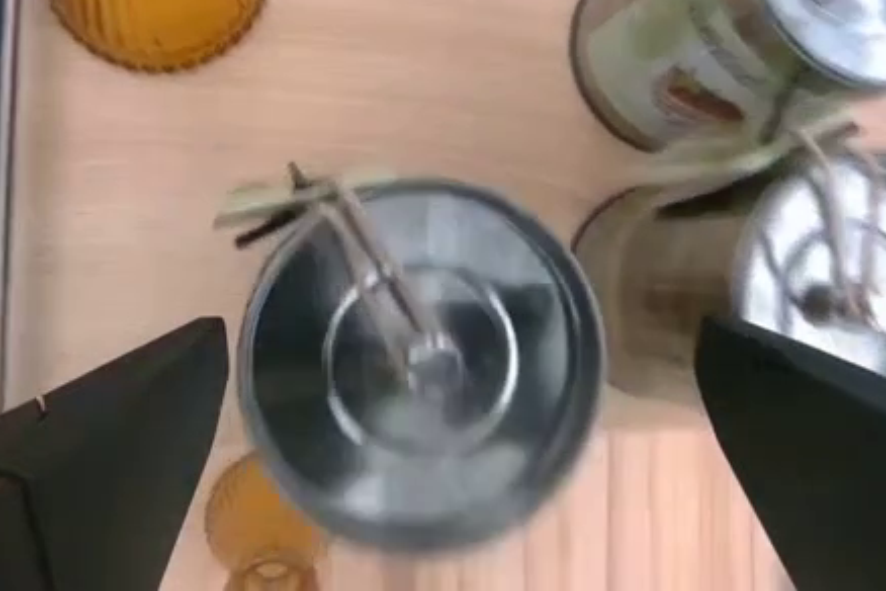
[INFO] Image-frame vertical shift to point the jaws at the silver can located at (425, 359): down
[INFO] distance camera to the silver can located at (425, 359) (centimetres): 13.3
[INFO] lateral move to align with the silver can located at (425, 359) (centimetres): left by 0.6
